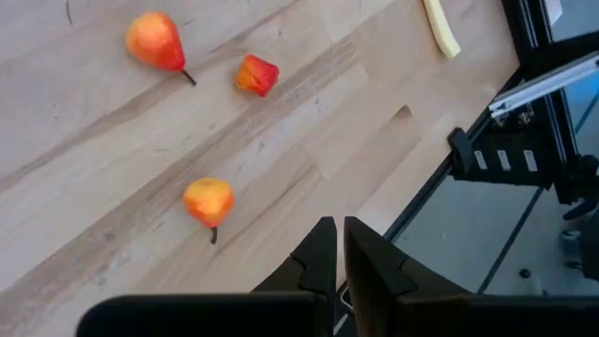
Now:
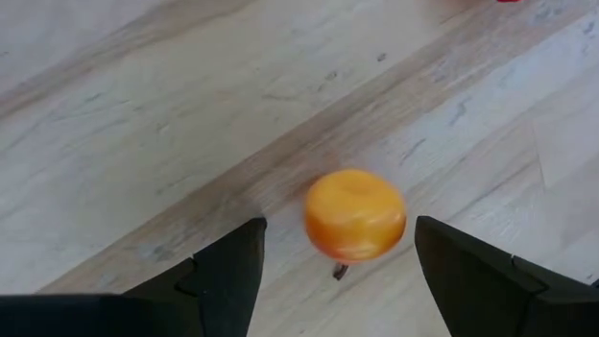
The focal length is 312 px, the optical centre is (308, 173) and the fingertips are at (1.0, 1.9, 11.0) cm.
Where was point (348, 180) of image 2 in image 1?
[203, 182]
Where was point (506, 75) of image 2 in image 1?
[281, 126]
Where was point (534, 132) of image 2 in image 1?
[308, 150]
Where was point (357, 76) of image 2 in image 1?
[202, 136]
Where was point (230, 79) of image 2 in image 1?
[136, 144]
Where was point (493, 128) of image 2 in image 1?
[283, 151]
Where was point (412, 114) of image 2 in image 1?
[235, 150]
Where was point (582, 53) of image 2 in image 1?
[318, 112]
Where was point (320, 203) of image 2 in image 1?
[190, 192]
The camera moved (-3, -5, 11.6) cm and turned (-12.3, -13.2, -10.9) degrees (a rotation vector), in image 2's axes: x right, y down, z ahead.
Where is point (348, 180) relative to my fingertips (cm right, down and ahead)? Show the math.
Match in image 1: (203, 182)
Lens distortion: small
Without the rotation = (203, 182) rotated by (12.3, 13.2, 10.9) degrees = (283, 103)
Parallax in y = 103 − 180 = -77 px
Pixels from centre = 103 − 173 = -70 px
Depth = (focal length × move down − pixels from centre × move ahead) / parallax = (312 × (-5) − (-70) × 11.6) / (-77) = (-1560 − (-812)) / (-77) = -748 / (-77) = 9.7 cm
Right of the camera = (x − centre x) × depth / focal length = (348 − 308) × 9.7 / 312 = 1.2 cm
Down from the camera = (y − centre y) × depth / focal length = (180 − 173) × 9.7 / 312 = 0.2 cm
Offset = (right, down, depth) − fingertips = (1.2, 0.2, 9.7) − (1.0, 1.9, 11.0) = (0.2, -1.7, -1.3) cm
Would closing now pinch that exact spot? no
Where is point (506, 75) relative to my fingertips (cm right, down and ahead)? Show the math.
Match in image 1: (281, 126)
Lens distortion: small
Without the rotation = (281, 126) rotated by (12.3, 13.2, 10.9) degrees = (370, 56)
Parallax in x = 370 − 506 = -136 px
Pixels from centre = 370 − 308 = 62 px
Depth = (focal length × move right − pixels from centre × move ahead) / parallax = (312 × (-3) − 62 × 11.6) / (-136) = (-936 − 719.2) / (-136) = -1655.2 / (-136) = 12.2 cm
Right of the camera = (x − centre x) × depth / focal length = (506 − 308) × 12.2 / 312 = 7.7 cm
Down from the camera = (y − centre y) × depth / focal length = (75 − 173) × 12.2 / 312 = -3.8 cm
Offset = (right, down, depth) − fingertips = (7.7, -3.8, 12.2) − (1.0, 1.9, 11.0) = (6.7, -5.7, 1.2) cm
Would closing now pinch that exact spot? no
